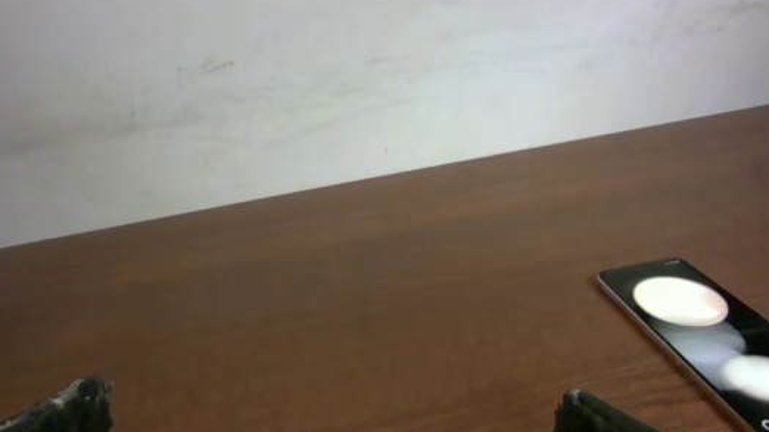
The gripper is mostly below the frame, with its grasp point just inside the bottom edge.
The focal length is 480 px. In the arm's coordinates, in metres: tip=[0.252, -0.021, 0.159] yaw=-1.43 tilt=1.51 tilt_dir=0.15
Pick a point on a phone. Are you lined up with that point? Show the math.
Phone: pixel (747, 361)
Spot straight below the gripper: below the picture
Offset right in the picture ≈ 0.228 m
Offset up in the picture ≈ 0.153 m
Picture right, in the arm's axes = (cos(yaw), sin(yaw)) = (cos(-1.43), sin(-1.43)) = (0.140, -0.990)
Picture up, in the arm's axes = (-sin(yaw), cos(yaw)) = (0.990, 0.140)
Move = offset right × picture right + offset up × picture up = 0.228 × (0.140, -0.990) + 0.153 × (0.990, 0.140) = (0.183, -0.204) m
Goal = tip + move = (0.252, -0.021) + (0.183, -0.204) = (0.435, -0.225) m
Length of the move = √(0.183² + (-0.204)²) = 0.274 m
Lined up (within 0.02 m)? 0.274 ≥ 0.02, so no
